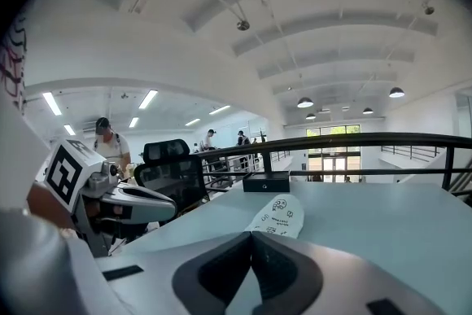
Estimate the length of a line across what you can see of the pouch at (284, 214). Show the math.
True size ≈ 13.8 cm
Edges: (258, 211), (303, 217)
Size in pixels = sqrt((303 - 258)^2 + (217 - 211)^2) = 45 px
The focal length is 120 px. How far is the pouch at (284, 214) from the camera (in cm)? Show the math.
Distance from the camera = focal length * true size / size in pixels = 120 * 13.8 / 45 = 36.8 cm
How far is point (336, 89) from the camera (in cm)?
389.9
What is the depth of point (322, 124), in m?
5.363
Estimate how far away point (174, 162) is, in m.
0.838
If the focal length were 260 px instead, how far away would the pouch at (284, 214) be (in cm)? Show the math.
Distance from the camera = focal length * true size / size in pixels = 260 * 13.8 / 45 = 79.7 cm
